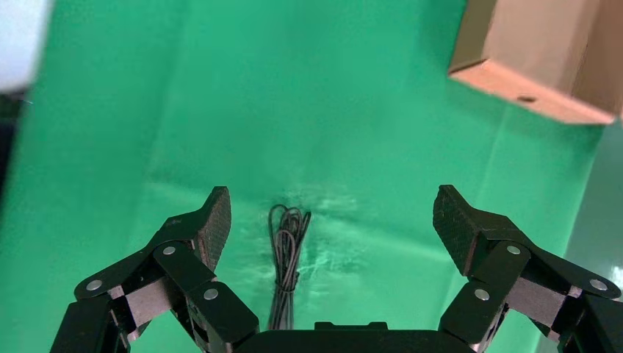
Quick one: depth of the point at <356, 70>?
a) 309mm b) 180mm
a)
Tell me how far into the scene the point at <180, 67> sits, measured from the camera.
a) 68mm b) 136mm c) 272mm
c)
what is distance of the point at <520, 226> to the camera
a) 369mm b) 755mm c) 528mm
a)
The point at <426, 228>: more than 200mm from the lens or not?
a) Yes b) No
a)
distance camera the point at <316, 209>
a) 311mm b) 93mm c) 170mm
a)
How far from the camera would you say the point at <382, 126> is?
a) 320mm b) 153mm
a)
I'd like to know the distance between the point at <426, 228> and the point at <520, 226>.
a) 123mm b) 225mm
a)
Give me the depth of the point at <41, 98>.
a) 250mm b) 125mm c) 1006mm d) 501mm
a)
